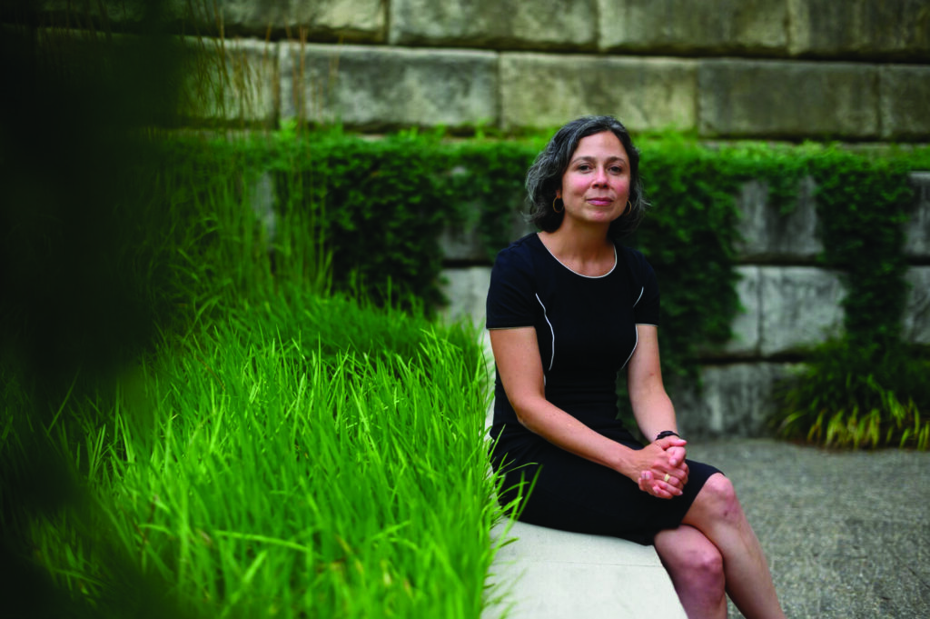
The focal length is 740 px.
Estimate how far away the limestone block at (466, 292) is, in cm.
421.1
